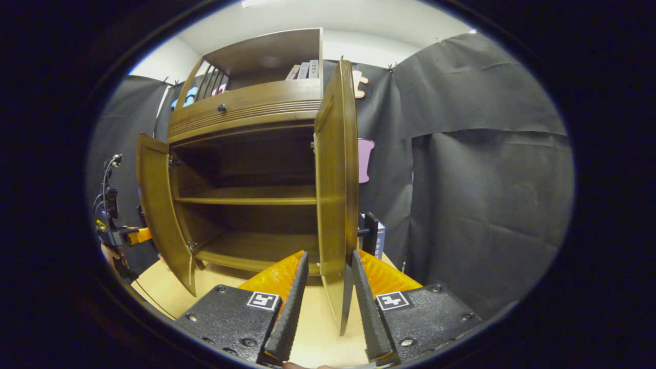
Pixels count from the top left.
[request] Please verify whether the lens is less than 200 mm from pixel 323,310.
[reply] No.
[request] Please verify whether the lens is less than 300 mm from pixel 385,94.
[reply] No.
[request] Please verify whether the lens is less than 640 mm from pixel 236,94.
[reply] Yes.
